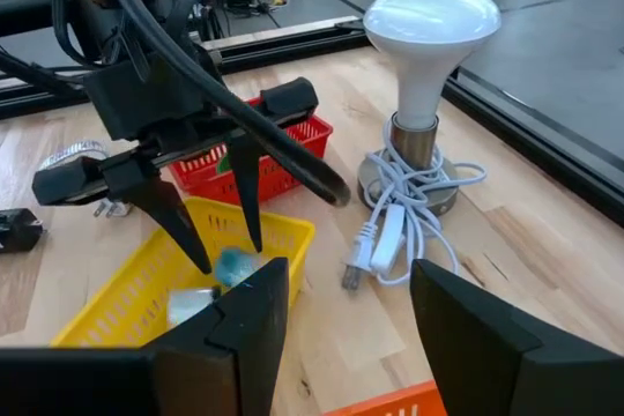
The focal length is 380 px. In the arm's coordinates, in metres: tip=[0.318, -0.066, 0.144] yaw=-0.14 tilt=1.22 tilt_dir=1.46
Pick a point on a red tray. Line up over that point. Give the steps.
Red tray: pixel (207, 184)
Where the gripper would land: below the image
Offset right in the image ≈ -0.110 m
Offset up in the image ≈ 0.185 m
Image right, in the arm's axes = (cos(yaw), sin(yaw)) = (cos(-0.14), sin(-0.14)) = (0.990, -0.140)
Image up, in the arm's axes = (-sin(yaw), cos(yaw)) = (0.140, 0.990)
Move = offset right × image right + offset up × image up = -0.110 × (0.990, -0.140) + 0.185 × (0.140, 0.990) = (-0.083, 0.199) m
Target = tip + move = (0.318, -0.066) + (-0.083, 0.199) = (0.235, 0.133) m
Length of the move = √((-0.083)² + 0.199²) = 0.216 m
Lined up already (within 0.02 m)? 0.216 ≥ 0.02, so no
